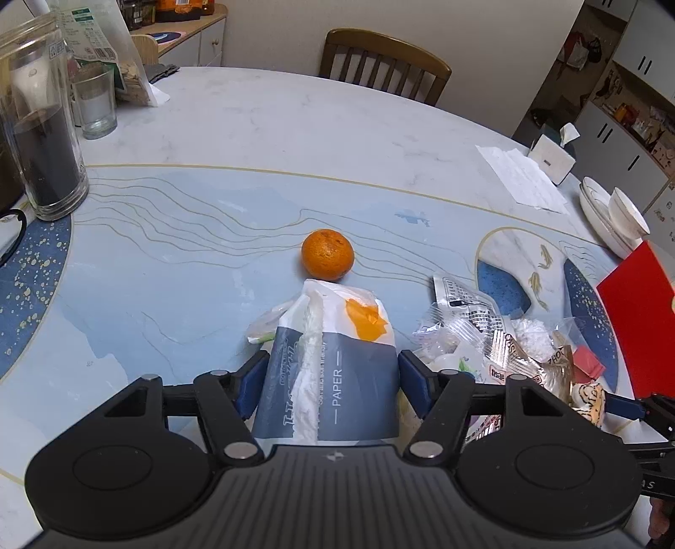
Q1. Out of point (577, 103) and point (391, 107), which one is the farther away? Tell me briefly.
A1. It's point (577, 103).

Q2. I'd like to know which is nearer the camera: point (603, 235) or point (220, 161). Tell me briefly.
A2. Point (220, 161) is nearer the lens.

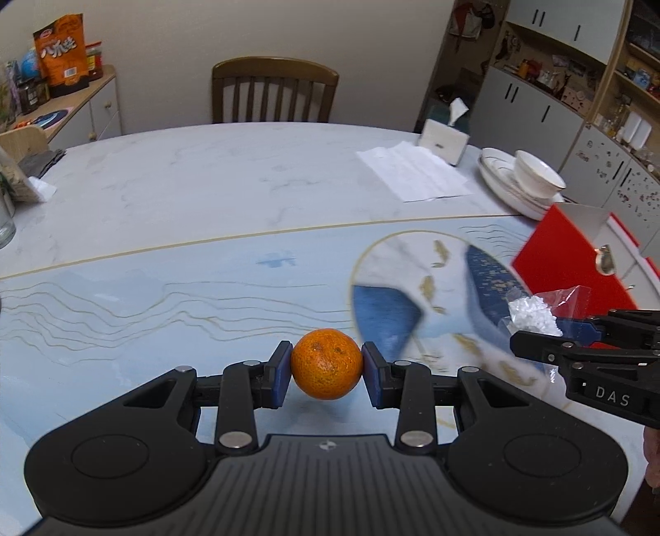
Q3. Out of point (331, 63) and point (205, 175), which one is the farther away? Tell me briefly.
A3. It's point (331, 63).

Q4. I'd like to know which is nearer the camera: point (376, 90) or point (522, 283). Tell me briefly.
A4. Point (522, 283) is nearer the lens.

